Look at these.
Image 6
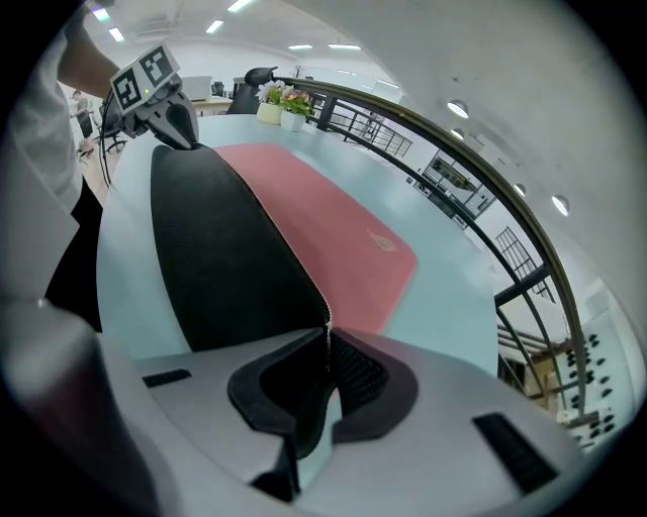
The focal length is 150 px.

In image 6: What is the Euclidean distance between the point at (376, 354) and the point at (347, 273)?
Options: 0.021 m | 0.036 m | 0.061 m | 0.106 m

0.106 m

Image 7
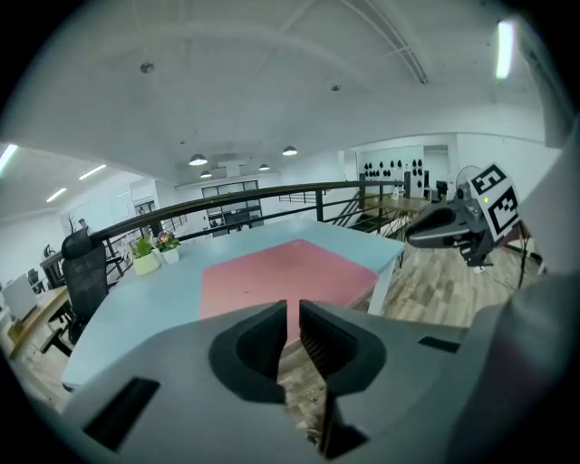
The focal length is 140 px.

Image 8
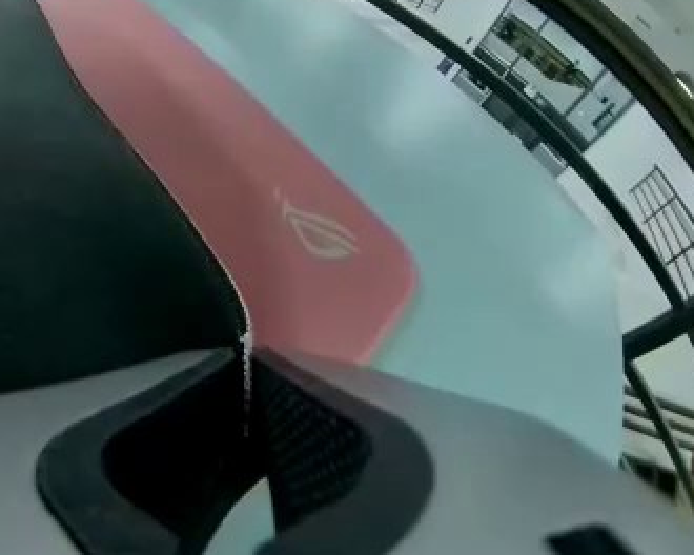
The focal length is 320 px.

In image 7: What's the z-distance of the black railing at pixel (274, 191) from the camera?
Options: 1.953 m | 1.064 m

1.064 m

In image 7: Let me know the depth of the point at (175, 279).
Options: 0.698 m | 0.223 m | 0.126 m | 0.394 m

0.394 m

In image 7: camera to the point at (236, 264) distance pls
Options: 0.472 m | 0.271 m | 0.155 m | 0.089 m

0.472 m

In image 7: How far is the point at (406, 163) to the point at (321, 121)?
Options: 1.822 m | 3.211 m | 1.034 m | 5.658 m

3.211 m

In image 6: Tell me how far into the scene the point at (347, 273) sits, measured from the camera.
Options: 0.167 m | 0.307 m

0.167 m

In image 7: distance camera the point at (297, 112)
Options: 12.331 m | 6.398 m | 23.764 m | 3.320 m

3.320 m

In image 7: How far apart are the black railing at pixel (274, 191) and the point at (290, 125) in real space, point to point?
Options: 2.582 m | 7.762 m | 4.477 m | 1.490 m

4.477 m

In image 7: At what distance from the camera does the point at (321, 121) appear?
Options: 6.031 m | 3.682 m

3.682 m

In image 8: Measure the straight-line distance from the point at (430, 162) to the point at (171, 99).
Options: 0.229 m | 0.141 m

0.229 m

